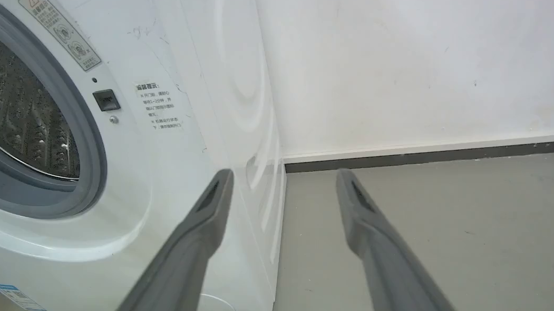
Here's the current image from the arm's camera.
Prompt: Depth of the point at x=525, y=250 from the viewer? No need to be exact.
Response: around 54 centimeters

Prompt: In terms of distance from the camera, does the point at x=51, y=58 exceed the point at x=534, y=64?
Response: no

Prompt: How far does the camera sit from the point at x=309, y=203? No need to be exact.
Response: around 79 centimeters

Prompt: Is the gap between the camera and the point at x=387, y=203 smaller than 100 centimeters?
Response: yes

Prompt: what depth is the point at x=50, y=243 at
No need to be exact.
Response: around 44 centimeters

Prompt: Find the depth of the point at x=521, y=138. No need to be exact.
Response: around 76 centimeters

